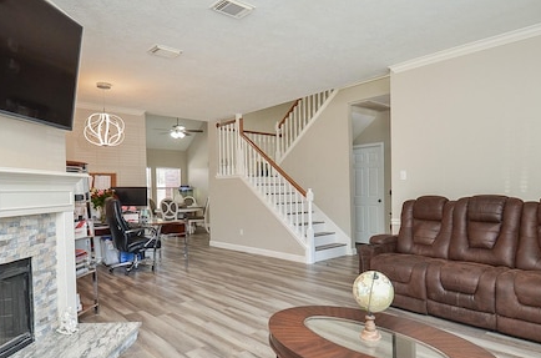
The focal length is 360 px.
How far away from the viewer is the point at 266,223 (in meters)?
6.52

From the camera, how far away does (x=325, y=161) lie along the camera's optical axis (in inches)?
261

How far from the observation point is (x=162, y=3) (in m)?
3.15

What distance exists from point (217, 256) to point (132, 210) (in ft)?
5.50

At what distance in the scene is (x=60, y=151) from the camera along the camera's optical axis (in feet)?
10.1

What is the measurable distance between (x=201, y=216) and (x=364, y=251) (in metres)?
8.41

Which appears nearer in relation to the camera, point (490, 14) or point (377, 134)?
point (490, 14)

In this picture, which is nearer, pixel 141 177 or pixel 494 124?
pixel 494 124

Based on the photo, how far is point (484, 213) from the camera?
346 cm

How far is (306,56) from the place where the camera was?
4413 millimetres

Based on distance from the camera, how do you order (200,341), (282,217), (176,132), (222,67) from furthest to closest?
(176,132) → (282,217) → (222,67) → (200,341)

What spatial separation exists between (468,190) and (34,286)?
14.1 feet

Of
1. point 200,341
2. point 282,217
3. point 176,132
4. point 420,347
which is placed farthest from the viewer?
point 176,132

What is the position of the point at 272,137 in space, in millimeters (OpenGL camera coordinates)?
(54, 831, -7684)

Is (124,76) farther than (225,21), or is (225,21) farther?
(124,76)

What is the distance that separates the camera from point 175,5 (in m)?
3.19

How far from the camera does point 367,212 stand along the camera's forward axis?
714 cm

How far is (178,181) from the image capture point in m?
13.1

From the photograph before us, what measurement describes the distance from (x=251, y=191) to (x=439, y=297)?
427 centimetres

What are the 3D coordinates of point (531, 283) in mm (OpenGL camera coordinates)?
(2000, -803, -2618)

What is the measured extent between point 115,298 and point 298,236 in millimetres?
2972

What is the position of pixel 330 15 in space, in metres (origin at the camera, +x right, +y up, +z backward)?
(0.55, 1.45, -3.39)

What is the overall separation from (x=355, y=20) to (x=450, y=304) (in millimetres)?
2734
